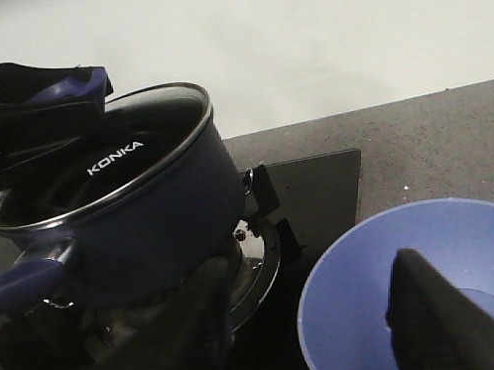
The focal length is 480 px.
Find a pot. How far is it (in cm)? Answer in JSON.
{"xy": [127, 206], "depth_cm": 29.7}
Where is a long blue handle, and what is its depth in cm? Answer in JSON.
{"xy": [31, 281], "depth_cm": 27.4}
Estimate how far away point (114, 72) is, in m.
0.62
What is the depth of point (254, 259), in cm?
42.3
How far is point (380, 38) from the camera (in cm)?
57.7
